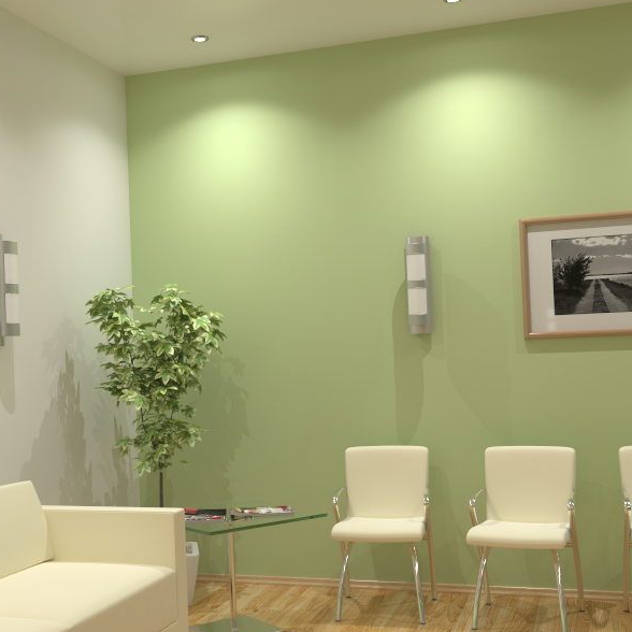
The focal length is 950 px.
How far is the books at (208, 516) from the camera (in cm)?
495.7
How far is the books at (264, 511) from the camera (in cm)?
503.6
